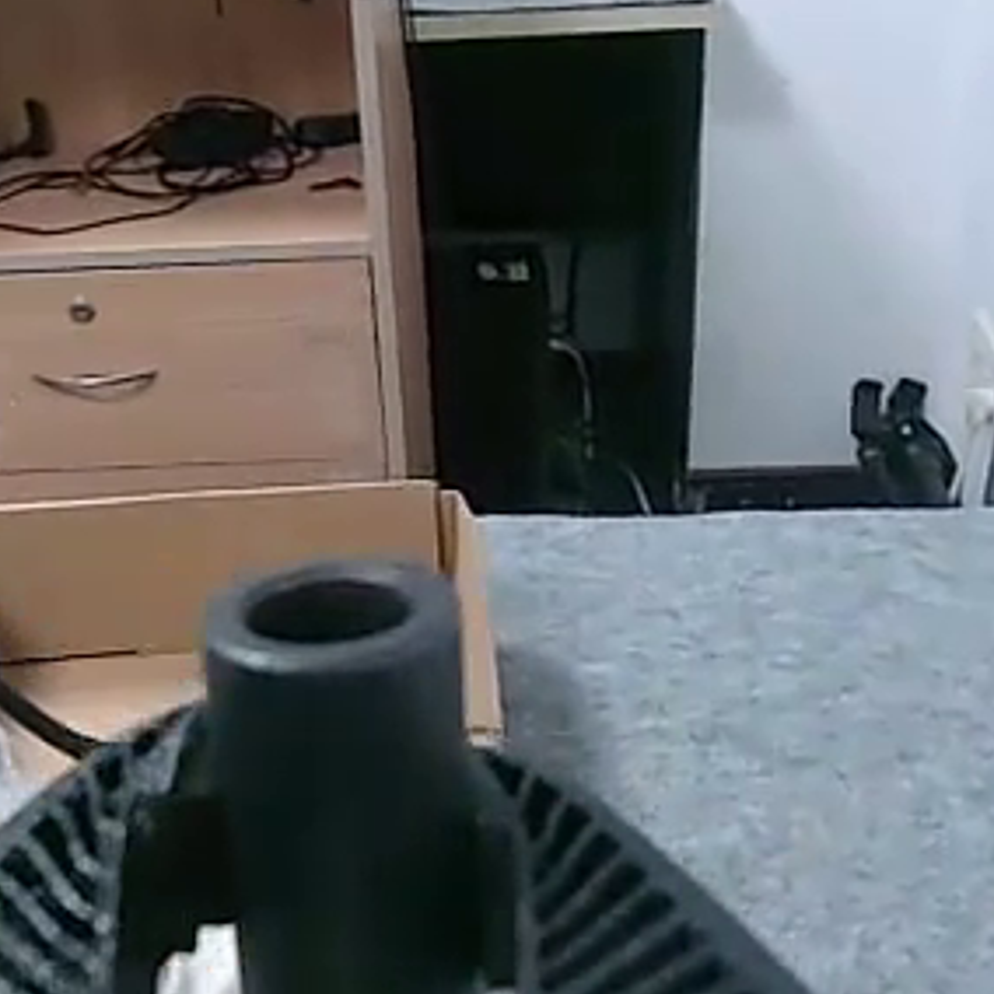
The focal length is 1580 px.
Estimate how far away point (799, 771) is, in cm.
49.8
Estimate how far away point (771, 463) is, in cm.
171.0
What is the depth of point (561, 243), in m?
1.59
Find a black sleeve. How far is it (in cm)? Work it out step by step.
Location: (334, 813)
Endpoints: (228, 848), (493, 799)
Span in pixels = sqrt((493 - 228)**2 + (848 - 799)**2) = 269 px
Real span ~ 2.1 cm
Distance = focal length * real span / span in pixels = 1580 * 2.1 / 269 = 12.3 cm
